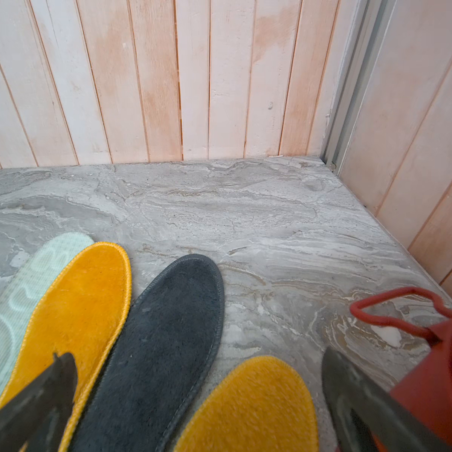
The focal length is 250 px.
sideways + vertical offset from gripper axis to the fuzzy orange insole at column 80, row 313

Move the gripper 10.9 cm to the left and 7.8 cm down.

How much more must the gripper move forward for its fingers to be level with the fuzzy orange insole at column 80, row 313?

Approximately 10.3 cm.

